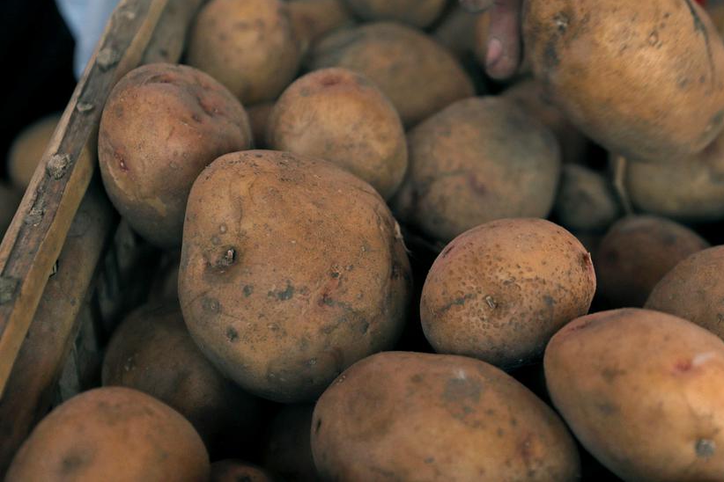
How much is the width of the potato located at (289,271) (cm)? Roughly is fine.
8 cm

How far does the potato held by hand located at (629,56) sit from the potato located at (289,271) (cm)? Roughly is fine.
15 cm

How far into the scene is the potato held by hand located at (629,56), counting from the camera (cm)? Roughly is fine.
56 cm

